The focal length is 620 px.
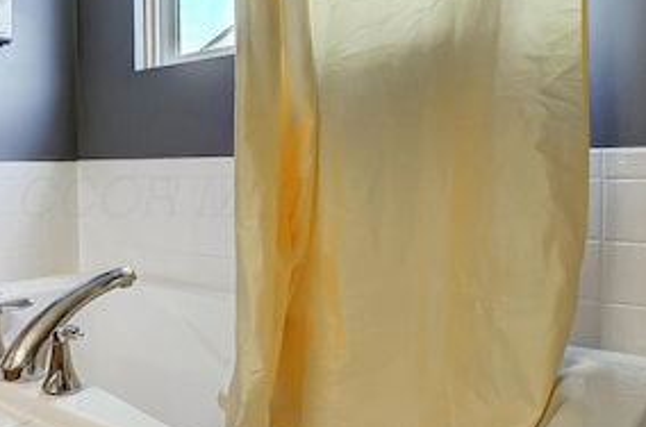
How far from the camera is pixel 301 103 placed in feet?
3.36

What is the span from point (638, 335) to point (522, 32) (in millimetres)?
608

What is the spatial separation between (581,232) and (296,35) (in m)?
0.49

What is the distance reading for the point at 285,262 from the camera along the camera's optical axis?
103cm

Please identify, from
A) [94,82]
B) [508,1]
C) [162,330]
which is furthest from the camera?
[94,82]

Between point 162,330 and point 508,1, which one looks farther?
point 162,330

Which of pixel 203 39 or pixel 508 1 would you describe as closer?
pixel 508 1

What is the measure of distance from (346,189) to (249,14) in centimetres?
33

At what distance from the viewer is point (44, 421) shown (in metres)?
0.79

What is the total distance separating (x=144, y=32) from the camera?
188cm

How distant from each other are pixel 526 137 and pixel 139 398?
3.92ft

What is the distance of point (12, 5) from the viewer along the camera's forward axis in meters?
1.75

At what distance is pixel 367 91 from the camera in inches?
40.3

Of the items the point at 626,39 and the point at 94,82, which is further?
the point at 94,82

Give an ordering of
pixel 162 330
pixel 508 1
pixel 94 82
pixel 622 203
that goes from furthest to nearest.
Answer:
1. pixel 94 82
2. pixel 162 330
3. pixel 622 203
4. pixel 508 1

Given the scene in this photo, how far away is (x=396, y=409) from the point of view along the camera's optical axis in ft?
3.38

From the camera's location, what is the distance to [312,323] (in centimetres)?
108

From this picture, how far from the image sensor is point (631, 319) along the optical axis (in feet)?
4.12

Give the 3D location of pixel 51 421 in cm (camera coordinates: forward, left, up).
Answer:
(79, 37, -28)

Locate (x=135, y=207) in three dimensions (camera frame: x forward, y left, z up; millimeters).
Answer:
(1882, 597, 17)

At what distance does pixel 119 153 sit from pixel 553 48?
1.37m

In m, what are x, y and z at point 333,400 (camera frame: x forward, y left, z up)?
(1.07, 0.00, -0.31)

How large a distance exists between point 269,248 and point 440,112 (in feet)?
1.08
